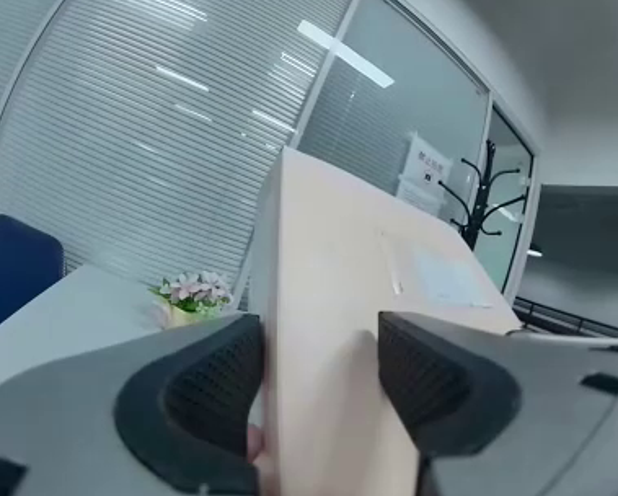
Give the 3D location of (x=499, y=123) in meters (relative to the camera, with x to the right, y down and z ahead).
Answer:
(1.370, -0.815, 1.312)

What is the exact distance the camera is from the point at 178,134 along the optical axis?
68.2cm

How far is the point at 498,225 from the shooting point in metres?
1.49

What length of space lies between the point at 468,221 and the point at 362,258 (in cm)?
100.7

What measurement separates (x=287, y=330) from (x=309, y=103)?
89.1 centimetres

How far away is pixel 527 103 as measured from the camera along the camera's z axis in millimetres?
1335

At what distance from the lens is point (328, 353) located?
0.355ft

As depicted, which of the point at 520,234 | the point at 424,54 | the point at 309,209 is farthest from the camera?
the point at 520,234

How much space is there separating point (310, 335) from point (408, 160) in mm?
1093

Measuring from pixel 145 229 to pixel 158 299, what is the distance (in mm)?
290

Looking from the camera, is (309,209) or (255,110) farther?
(255,110)

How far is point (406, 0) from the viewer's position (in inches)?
30.73

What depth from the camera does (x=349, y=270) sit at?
5.00 inches

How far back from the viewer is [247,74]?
2.293ft

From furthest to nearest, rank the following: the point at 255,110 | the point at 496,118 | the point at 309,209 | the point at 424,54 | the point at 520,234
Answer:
the point at 520,234 → the point at 496,118 → the point at 424,54 → the point at 255,110 → the point at 309,209

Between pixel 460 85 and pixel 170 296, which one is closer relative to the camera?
pixel 170 296

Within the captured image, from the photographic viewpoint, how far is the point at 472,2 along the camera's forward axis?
3.110ft

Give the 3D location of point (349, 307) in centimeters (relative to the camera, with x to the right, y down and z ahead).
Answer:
(1.9, 2.9, 11.8)

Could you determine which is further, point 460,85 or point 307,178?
point 460,85

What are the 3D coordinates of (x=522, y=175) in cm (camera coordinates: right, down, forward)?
(173.8, -49.7, 154.3)

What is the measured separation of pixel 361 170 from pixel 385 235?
34.34 inches

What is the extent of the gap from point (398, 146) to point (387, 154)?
0.256 feet

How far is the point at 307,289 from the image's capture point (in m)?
0.11
